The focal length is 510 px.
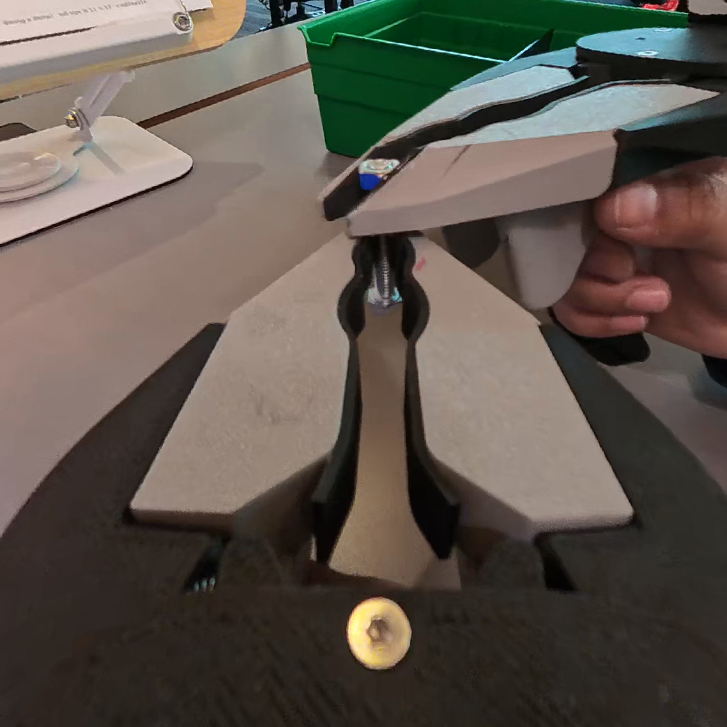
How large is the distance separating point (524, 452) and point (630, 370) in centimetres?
22.0

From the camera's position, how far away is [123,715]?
5.1 centimetres

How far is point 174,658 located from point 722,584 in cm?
5.8

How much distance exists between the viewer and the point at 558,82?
0.15 m

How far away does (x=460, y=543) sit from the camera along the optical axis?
80 millimetres

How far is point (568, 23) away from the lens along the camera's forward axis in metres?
0.42

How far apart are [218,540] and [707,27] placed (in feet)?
0.72

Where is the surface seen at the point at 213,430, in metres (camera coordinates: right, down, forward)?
(-0.021, 0.008, 0.078)

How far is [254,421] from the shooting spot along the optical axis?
8.0 centimetres

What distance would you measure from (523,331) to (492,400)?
0.062 feet

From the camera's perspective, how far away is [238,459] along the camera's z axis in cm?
7.5

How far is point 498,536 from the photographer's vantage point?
0.07 m

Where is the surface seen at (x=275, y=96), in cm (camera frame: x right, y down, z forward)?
(-9.5, -29.5, 52.2)

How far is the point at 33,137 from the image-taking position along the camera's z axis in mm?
441

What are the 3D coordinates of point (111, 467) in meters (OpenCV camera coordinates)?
(-0.034, 0.013, 0.075)

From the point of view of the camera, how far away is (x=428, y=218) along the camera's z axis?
11.7cm
